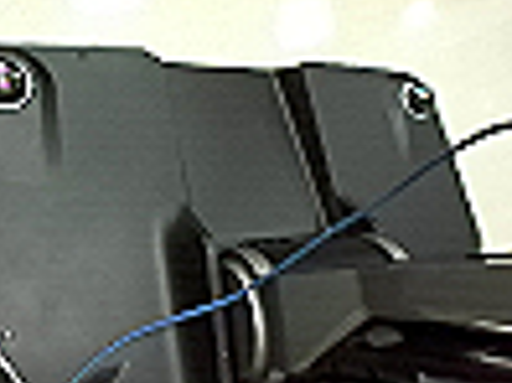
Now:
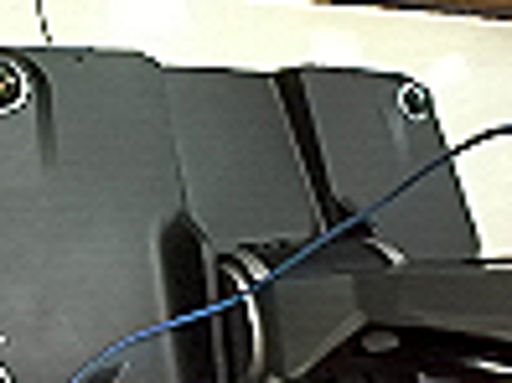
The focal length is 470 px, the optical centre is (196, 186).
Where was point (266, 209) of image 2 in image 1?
[261, 206]
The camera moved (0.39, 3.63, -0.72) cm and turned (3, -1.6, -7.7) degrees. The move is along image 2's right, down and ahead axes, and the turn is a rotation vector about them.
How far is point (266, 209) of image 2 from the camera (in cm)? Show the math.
In image 1: (261, 206)
Lens distortion: small
With the camera's turn undone = (261, 206) rotated by (-3, 1.6, 7.7) degrees = (270, 240)
Parallax in y = 240 − 209 = 31 px
Pixels from centre = 240 − 186 = 54 px
Depth = (focal length × move down − pixels from centre × move ahead) / parallax = (470 × 3.63 − 54 × (-0.72)) / 31 = (1706.1 − (-38.88)) / 31 = 1744.98 / 31 = 56.3 cm
